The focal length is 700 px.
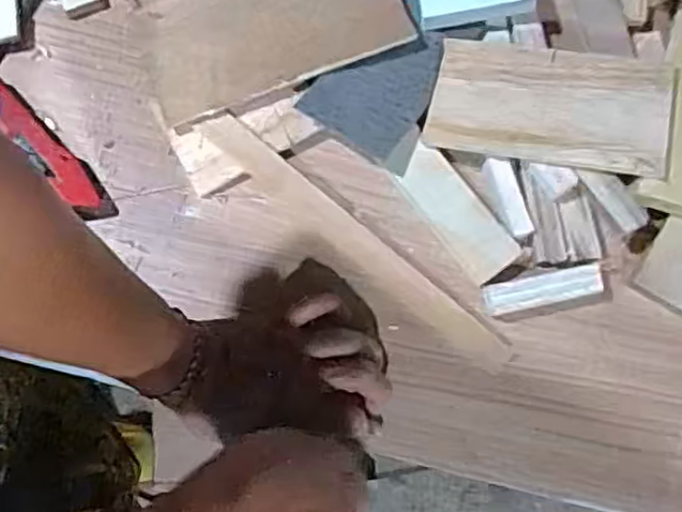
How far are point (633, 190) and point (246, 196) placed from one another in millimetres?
243

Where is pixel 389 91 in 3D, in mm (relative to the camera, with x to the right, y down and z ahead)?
(31, -107, 457)

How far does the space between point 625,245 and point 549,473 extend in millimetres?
152

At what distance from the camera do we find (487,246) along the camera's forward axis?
1.464 feet

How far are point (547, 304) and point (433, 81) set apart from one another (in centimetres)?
16.1

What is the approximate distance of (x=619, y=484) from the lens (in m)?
0.426

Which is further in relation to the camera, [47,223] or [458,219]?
[458,219]

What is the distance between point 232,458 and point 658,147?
306 mm

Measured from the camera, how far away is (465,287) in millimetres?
448

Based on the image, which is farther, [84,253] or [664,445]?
[664,445]

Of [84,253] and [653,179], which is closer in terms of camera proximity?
[84,253]

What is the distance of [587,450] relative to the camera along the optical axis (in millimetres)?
431

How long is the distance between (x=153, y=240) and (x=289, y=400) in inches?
5.73

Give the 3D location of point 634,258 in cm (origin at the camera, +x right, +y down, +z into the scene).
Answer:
(18.8, 0.2, 45.5)

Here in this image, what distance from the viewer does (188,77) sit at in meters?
0.462

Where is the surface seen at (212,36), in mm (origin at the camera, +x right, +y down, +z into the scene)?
(-86, -147, 463)

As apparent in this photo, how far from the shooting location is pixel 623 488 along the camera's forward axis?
42.5 cm

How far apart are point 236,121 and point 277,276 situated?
106 millimetres

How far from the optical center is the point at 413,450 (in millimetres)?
429

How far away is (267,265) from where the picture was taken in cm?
45.3

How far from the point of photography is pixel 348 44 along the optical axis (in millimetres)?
457
